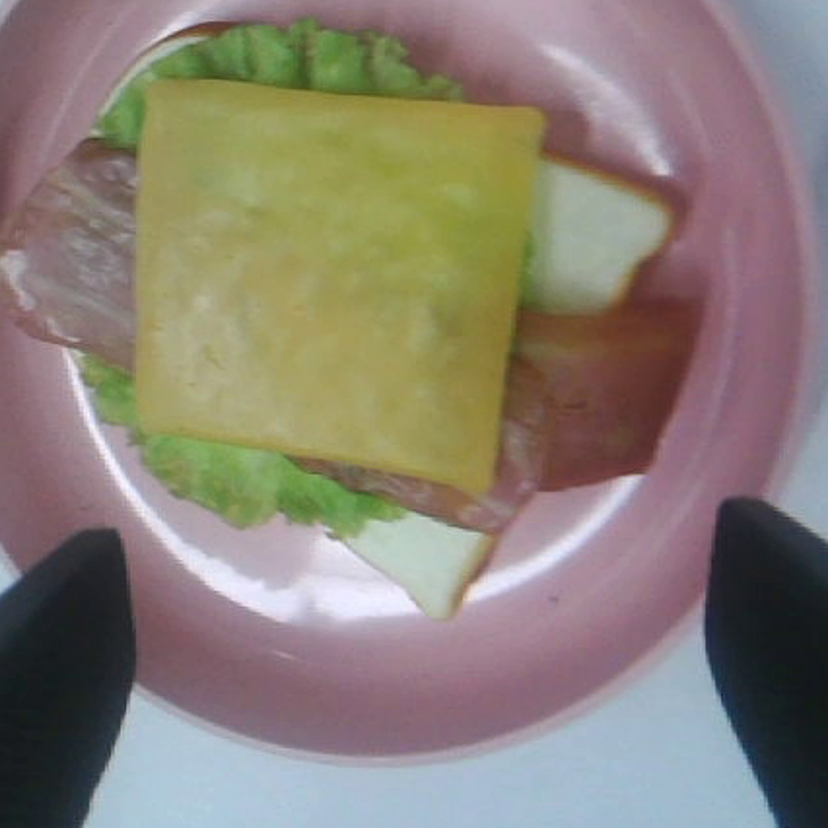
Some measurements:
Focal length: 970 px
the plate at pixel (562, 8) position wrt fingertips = 0.037 metres right, 0.062 metres up and 0.118 metres forward
